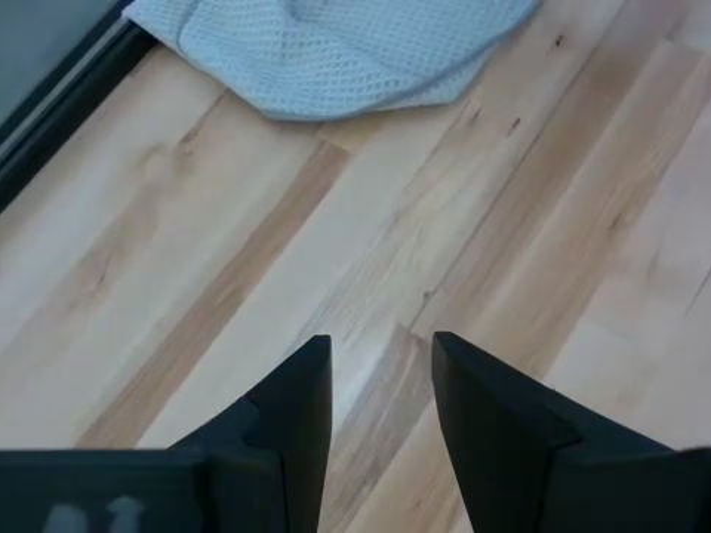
### Relative to my gripper, is the grey towel at <331, 52> on the left or the right? Tell me briefly.
left

### camera image wise should i go up or down to be aiming at the grey towel at <331, 52>
Answer in a sentence.
Move the hand up.

### Need depth of the grey towel at <331, 52> from the camera. Tell me briefly.
14.3 in or so.

